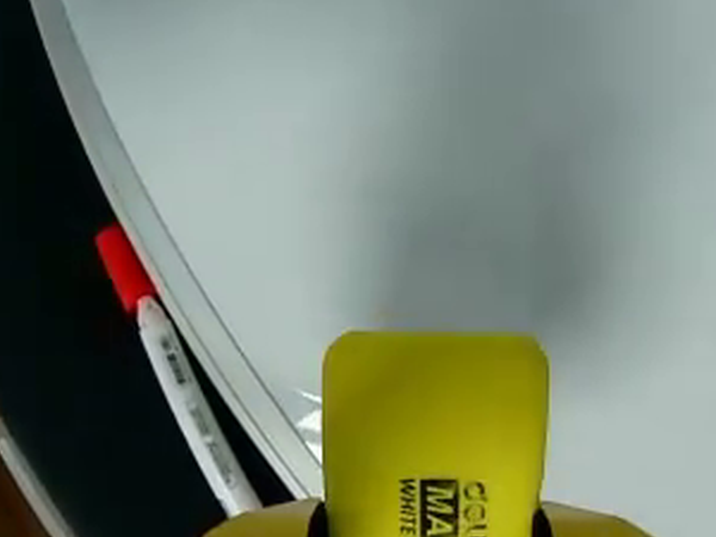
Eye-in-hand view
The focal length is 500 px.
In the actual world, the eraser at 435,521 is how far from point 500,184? 14.0 centimetres
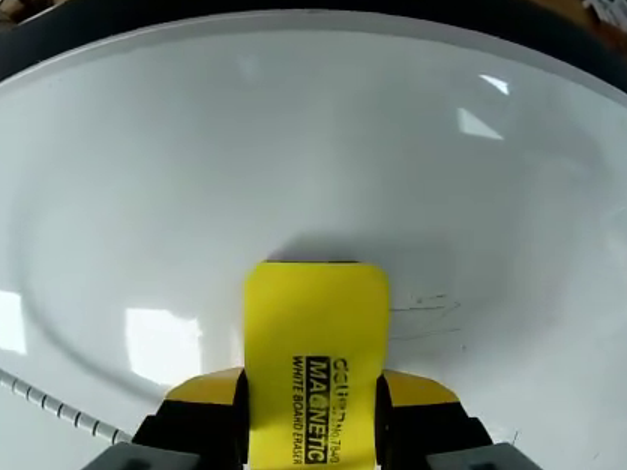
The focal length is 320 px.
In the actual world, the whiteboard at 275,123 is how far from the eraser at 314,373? 10.2 centimetres
